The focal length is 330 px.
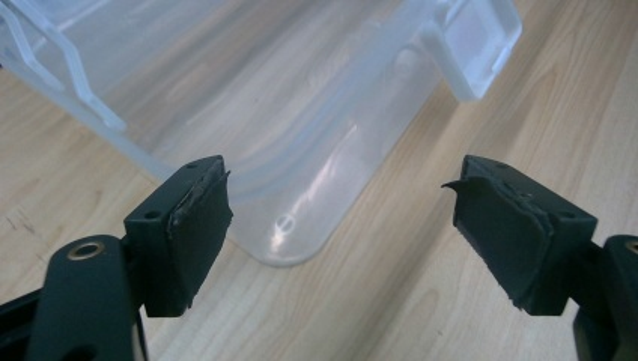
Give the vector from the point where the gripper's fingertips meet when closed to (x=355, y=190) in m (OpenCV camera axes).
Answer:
(0.013, 0.004, 0.096)

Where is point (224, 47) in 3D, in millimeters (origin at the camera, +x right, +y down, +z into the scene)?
(-88, -125, 305)

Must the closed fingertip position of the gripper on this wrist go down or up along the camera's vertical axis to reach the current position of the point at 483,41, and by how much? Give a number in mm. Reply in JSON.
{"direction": "up", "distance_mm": 78}

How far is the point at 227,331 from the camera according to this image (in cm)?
17.4

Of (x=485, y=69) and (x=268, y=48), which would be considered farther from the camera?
(x=268, y=48)

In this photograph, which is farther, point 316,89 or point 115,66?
point 115,66

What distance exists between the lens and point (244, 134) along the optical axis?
246 millimetres

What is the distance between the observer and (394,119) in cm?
23.5

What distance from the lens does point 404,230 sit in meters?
0.190

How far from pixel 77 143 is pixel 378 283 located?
26.3 centimetres

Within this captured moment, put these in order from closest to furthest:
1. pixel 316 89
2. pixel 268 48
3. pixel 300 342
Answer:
1. pixel 300 342
2. pixel 316 89
3. pixel 268 48

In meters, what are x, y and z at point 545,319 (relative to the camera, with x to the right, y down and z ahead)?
(0.110, 0.067, 0.157)

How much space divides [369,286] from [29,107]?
13.56 inches

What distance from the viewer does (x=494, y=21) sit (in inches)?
7.10

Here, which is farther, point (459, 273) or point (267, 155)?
point (267, 155)

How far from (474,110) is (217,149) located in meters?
0.187

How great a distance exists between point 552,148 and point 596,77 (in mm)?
76

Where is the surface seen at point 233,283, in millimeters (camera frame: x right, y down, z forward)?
(-49, 59, 187)

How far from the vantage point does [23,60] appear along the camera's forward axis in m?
0.342

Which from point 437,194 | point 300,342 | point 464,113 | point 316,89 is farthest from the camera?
point 316,89

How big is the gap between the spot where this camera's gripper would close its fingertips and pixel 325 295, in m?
0.089

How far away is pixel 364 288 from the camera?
0.176m

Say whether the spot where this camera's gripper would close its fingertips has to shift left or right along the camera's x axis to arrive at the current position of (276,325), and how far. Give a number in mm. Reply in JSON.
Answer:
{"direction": "left", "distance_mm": 33}

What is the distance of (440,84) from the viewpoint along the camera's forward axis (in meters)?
0.247

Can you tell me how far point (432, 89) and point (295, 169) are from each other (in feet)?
0.395

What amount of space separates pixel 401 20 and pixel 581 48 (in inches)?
5.59

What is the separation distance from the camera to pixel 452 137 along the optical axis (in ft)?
0.719
